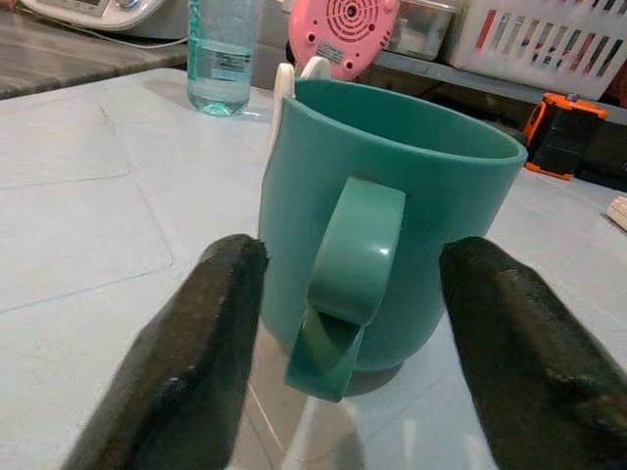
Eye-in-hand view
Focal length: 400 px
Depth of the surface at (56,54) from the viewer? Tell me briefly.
49.4 cm or so.

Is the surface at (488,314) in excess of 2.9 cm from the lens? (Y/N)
Y.

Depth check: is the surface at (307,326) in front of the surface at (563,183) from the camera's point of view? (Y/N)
Y.

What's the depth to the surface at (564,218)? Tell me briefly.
I'd say 35.8 cm.

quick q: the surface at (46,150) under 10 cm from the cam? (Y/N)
N.

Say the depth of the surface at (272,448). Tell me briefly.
Close to 11.6 cm.

